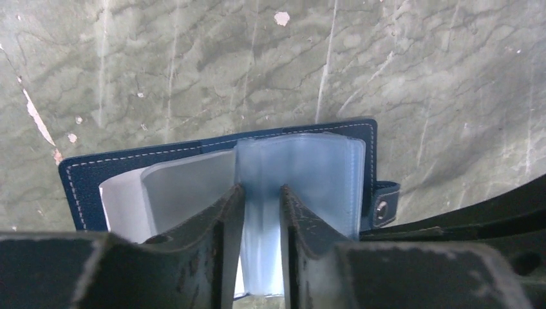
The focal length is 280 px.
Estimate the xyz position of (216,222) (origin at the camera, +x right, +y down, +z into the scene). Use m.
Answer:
(-0.018, 0.022, 0.091)

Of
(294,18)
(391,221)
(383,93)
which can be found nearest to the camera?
(294,18)

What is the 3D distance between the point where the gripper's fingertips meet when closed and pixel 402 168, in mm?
96

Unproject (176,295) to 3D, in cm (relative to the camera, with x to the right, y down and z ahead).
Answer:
(-1.9, 2.8, 5.5)

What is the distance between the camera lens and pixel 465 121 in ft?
0.599

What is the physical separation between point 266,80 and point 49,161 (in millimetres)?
108

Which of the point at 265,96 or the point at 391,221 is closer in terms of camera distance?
the point at 265,96

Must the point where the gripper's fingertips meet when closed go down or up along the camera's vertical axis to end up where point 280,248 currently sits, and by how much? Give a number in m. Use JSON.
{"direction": "down", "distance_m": 0.031}

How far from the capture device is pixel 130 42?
120 mm

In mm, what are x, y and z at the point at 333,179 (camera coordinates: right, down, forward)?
(29, 11, 131)

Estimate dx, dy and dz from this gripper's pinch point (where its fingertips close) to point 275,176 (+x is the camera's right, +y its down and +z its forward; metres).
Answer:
(0.008, -0.008, -0.015)

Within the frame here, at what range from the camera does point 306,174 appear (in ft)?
0.434

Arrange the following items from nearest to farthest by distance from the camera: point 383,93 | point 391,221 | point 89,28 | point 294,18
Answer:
point 89,28
point 294,18
point 383,93
point 391,221

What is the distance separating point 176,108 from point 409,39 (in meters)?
0.132

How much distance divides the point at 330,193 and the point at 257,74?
69 mm

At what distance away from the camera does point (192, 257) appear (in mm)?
58

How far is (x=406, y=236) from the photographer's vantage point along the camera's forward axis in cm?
12.5

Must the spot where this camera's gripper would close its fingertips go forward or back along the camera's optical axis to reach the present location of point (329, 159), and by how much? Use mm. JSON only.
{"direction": "back", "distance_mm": 20}

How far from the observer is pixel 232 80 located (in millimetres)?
136

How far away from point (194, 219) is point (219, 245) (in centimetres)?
1.4

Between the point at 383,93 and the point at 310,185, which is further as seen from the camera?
the point at 383,93

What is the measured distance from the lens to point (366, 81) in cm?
15.5

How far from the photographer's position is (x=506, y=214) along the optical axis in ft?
0.341

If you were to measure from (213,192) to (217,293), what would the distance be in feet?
0.196

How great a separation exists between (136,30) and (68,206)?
8.9 cm

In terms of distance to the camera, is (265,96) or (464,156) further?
(464,156)

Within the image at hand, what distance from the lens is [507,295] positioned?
3.0 cm
